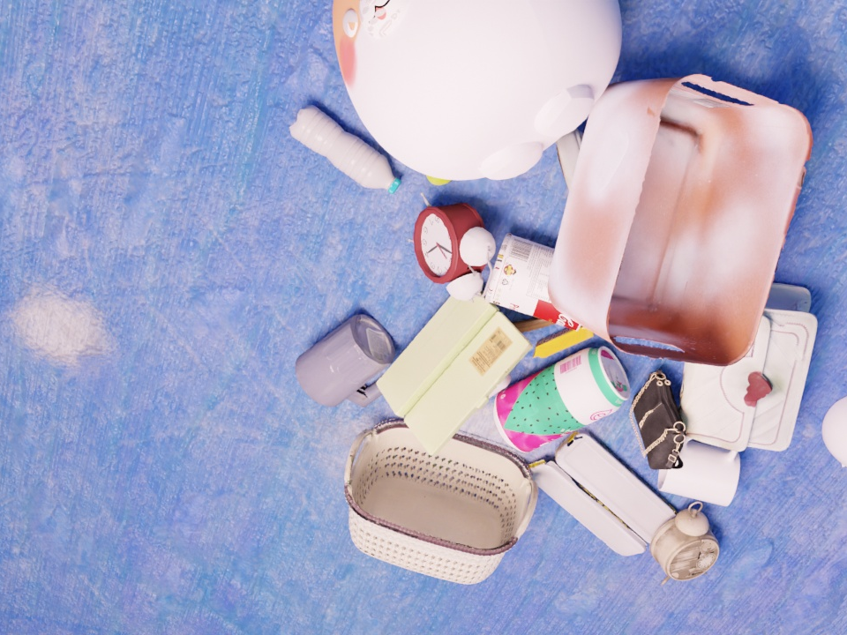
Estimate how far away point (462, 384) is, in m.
0.981
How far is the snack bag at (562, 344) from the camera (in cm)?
103.2
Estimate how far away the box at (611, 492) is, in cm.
114.0
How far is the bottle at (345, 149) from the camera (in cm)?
94.4
